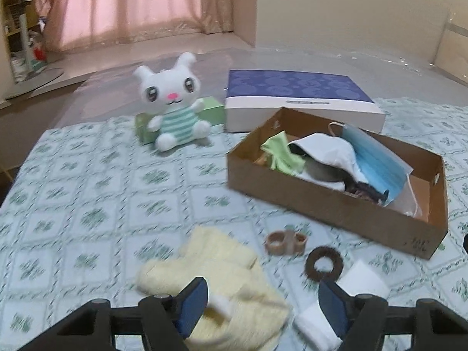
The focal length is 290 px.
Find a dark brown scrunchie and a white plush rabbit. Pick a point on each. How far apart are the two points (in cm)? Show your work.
Dark brown scrunchie: at (319, 253), depth ≈ 36.2 cm
White plush rabbit: at (170, 93), depth ≈ 48.2 cm
Gap in the image plane ≈ 36.9 cm
Depth gap = 48.2 - 36.2 = 12.0 cm
Straight-line distance = √(gap in the image plane² + depth gap²) = √(36.9² + 12.0²) = 38.8 cm
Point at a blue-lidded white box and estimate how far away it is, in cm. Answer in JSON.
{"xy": [255, 93], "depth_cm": 61.2}
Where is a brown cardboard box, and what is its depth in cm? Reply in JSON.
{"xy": [419, 237], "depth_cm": 35.1}
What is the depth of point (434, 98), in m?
0.904
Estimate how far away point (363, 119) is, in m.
0.589
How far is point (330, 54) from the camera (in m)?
1.206
